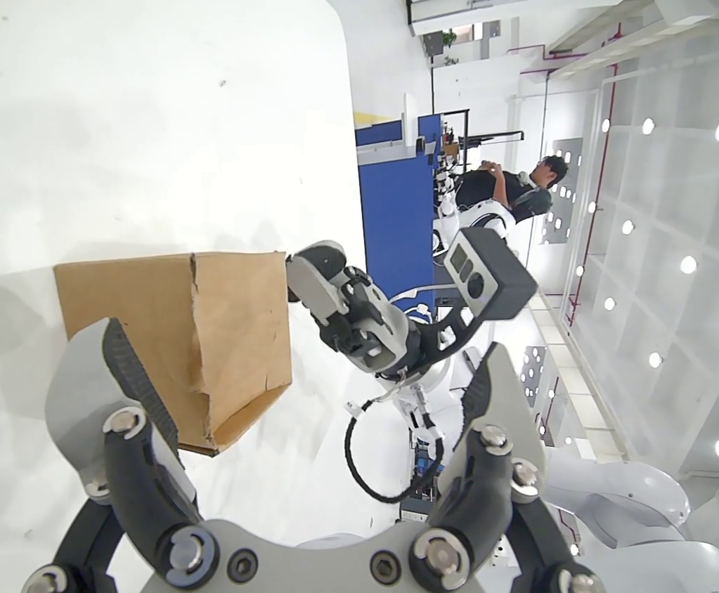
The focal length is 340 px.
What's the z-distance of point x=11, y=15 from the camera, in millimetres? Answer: ~118 mm
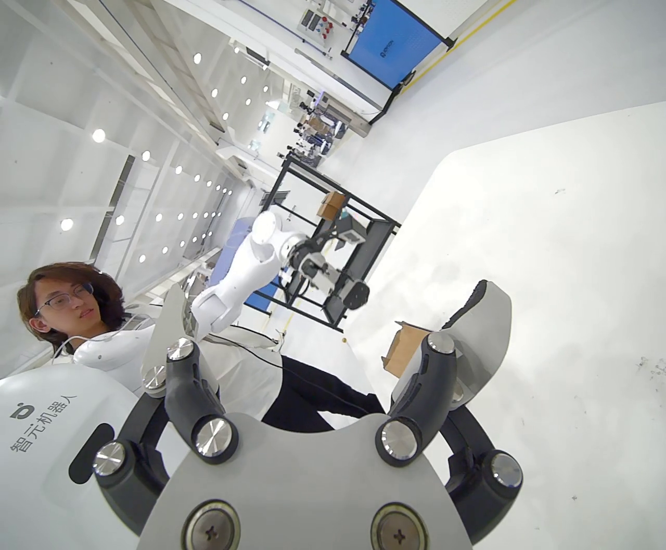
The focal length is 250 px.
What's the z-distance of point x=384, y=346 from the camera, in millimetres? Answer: ~575 mm
